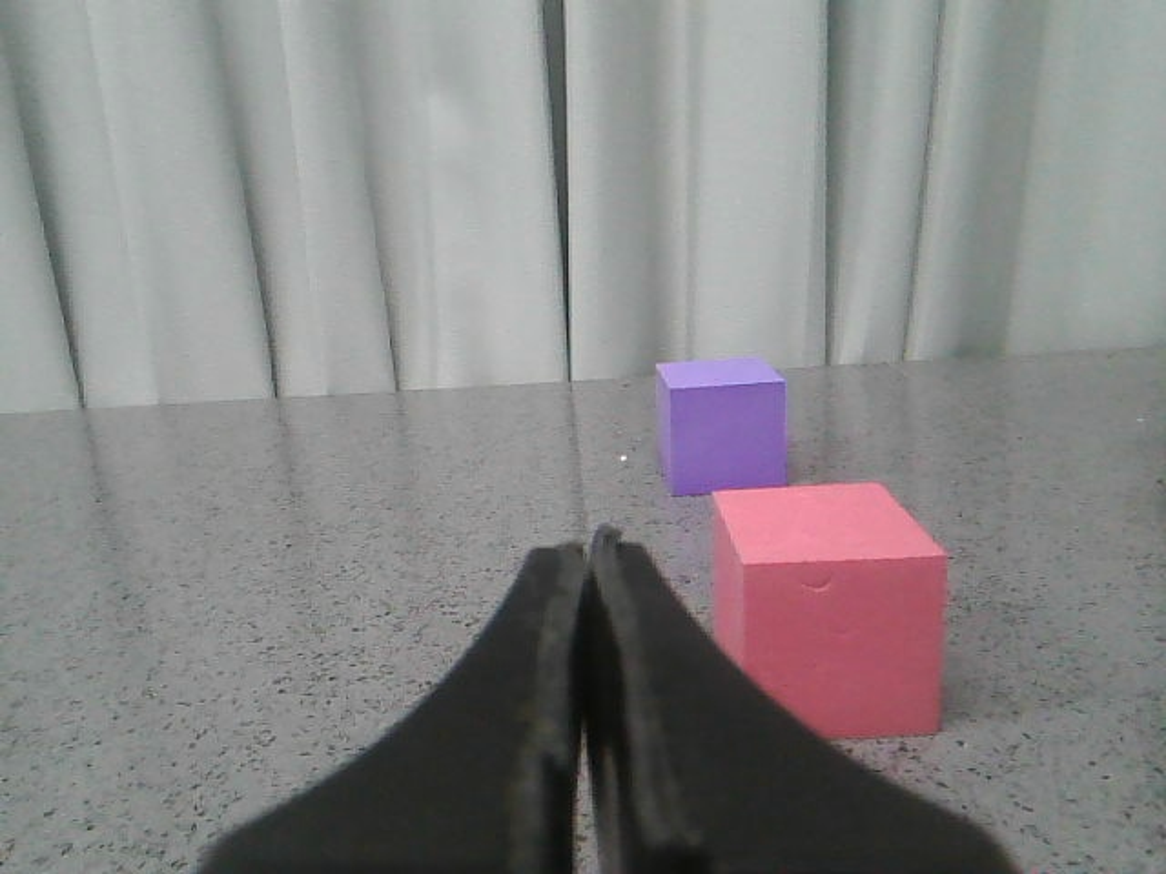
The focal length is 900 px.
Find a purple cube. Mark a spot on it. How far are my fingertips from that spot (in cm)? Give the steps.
Where the fingertips would meet: at (581, 655), depth ~ 11.6 cm
Purple cube: at (724, 423), depth ~ 46.7 cm
Ahead = object depth - fingertip depth = 46.7 - 11.6 = 35.1 cm
Right of the fingertips ~ 7.3 cm
Down from the fingertips ~ -2.1 cm
Distance = sqrt(ahead**2 + right**2 + down**2) = sqrt(35.1**2 + 7.3**2 + (-2.1)**2) = 35.9 cm
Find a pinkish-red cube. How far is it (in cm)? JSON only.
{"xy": [831, 605], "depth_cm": 26.7}
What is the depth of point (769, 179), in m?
0.689
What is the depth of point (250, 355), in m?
0.710
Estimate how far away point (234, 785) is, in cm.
27.4
